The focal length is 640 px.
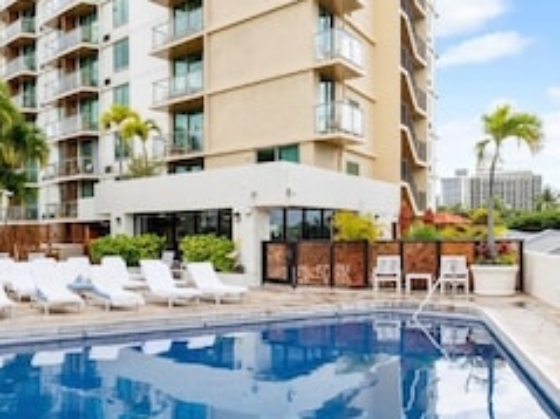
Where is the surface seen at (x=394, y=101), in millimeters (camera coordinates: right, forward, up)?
(4644, 28450, 4488)

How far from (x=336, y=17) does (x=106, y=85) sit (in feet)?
40.7

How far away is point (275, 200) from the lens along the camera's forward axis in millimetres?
18924

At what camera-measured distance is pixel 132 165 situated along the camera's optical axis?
87.5 ft

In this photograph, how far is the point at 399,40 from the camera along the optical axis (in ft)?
94.1

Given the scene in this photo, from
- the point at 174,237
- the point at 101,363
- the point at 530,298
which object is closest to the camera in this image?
the point at 101,363

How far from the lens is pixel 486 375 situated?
9881 millimetres

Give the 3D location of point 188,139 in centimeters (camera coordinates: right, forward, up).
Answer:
(-393, 2670, 291)

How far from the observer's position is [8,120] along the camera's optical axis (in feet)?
83.7

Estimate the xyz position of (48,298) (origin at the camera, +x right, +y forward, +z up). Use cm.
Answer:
(-474, 1238, -181)

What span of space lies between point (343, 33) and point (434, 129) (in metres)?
26.2

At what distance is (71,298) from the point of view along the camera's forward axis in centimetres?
1267

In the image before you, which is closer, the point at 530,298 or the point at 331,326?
the point at 331,326

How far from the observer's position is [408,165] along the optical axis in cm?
3389

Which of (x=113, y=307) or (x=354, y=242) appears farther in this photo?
(x=354, y=242)

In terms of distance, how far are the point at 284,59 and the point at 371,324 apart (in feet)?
40.0

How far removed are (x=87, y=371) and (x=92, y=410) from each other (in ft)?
6.38

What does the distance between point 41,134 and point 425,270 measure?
18.0 meters

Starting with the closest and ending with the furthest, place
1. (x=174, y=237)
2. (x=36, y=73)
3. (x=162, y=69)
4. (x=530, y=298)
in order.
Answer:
(x=530, y=298), (x=174, y=237), (x=162, y=69), (x=36, y=73)

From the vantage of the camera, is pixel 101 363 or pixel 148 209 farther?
pixel 148 209

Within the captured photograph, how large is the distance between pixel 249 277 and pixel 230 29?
423 inches

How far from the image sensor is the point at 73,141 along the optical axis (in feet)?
108

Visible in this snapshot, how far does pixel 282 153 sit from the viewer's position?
23.4 m
